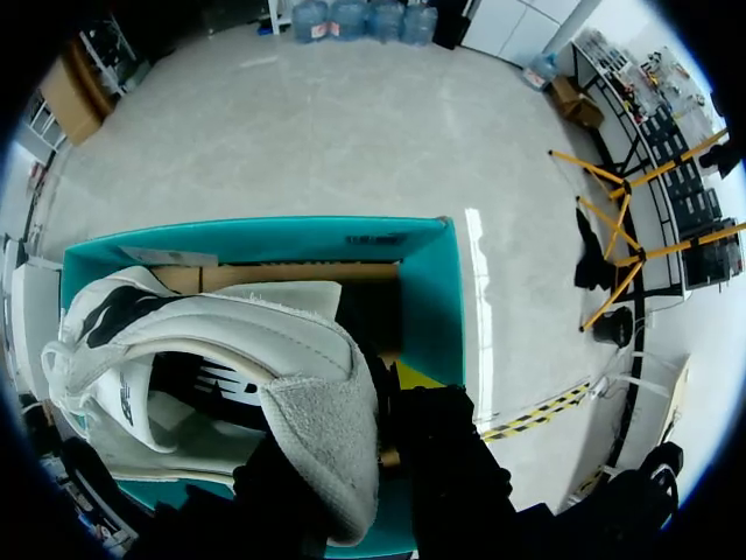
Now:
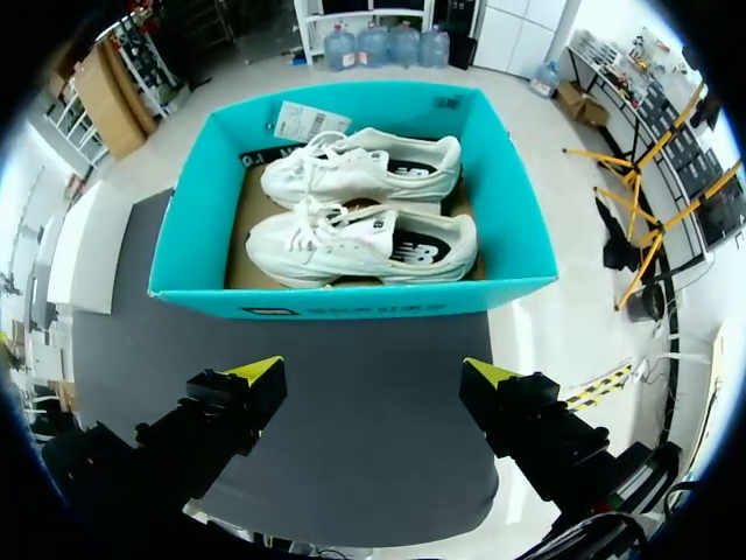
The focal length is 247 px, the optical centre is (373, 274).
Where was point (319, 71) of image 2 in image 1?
[286, 43]
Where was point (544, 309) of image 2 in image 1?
[504, 334]
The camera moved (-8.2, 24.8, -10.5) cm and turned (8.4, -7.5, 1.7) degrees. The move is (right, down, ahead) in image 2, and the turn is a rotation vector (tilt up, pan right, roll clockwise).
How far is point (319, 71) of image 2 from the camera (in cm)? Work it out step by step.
Match in image 1: (286, 43)
Lens distortion: too large to triangulate
Depth by eye ~ 171.4 cm
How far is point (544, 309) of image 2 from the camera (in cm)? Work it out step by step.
Match in image 1: (504, 334)
Lens distortion: too large to triangulate
Depth by eye ~ 105.7 cm
